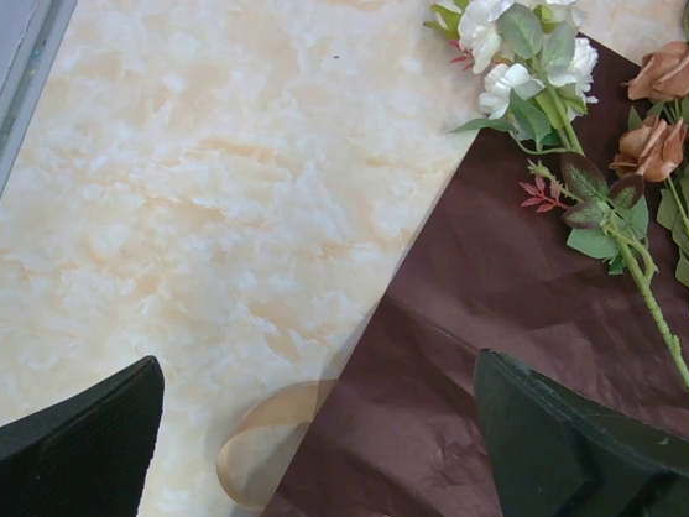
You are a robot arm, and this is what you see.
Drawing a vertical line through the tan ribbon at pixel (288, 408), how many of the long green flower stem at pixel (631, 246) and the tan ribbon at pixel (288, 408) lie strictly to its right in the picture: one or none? One.
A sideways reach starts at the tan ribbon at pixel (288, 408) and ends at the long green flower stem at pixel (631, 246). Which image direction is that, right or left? Right.
